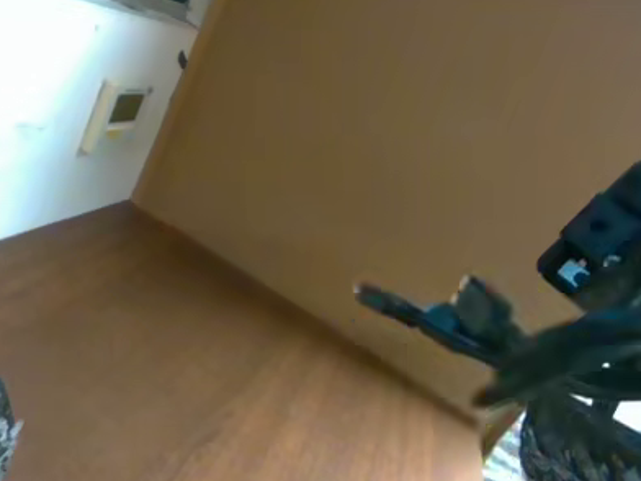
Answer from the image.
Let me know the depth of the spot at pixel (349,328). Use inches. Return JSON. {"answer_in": 40.8}
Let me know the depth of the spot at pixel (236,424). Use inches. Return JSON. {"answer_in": 26.7}
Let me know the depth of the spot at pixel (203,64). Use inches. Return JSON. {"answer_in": 38.8}
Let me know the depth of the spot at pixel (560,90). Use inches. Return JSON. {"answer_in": 33.7}
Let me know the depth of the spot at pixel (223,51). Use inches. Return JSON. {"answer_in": 38.2}
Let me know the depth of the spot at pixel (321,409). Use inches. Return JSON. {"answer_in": 31.4}
